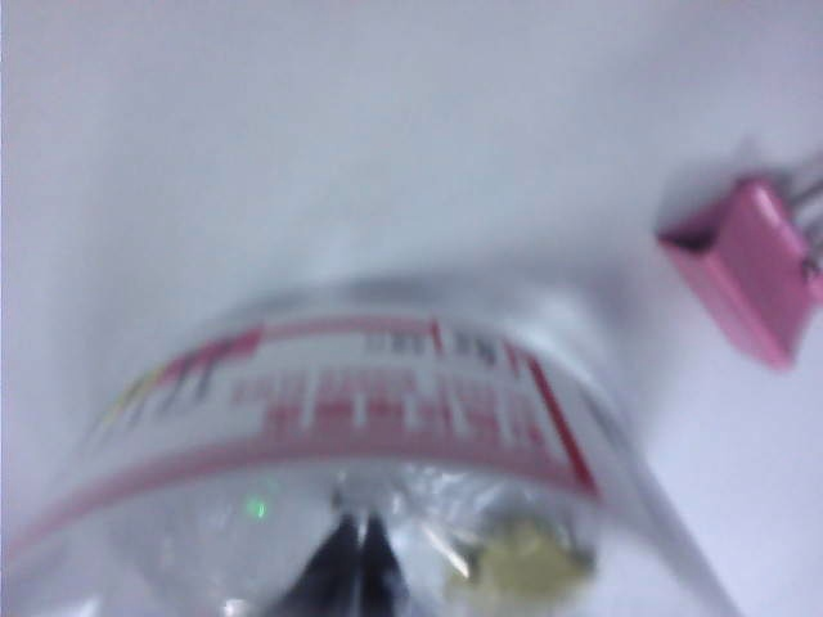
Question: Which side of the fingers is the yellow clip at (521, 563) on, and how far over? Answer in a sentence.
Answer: For the fingers to line up with the yellow clip at (521, 563), the hand should shift 3.0 centimeters right.

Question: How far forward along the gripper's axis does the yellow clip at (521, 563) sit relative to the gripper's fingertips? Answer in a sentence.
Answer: The forward offset of the yellow clip at (521, 563) from the gripper's fingertips along the gripper's axis is 1.4 centimeters.

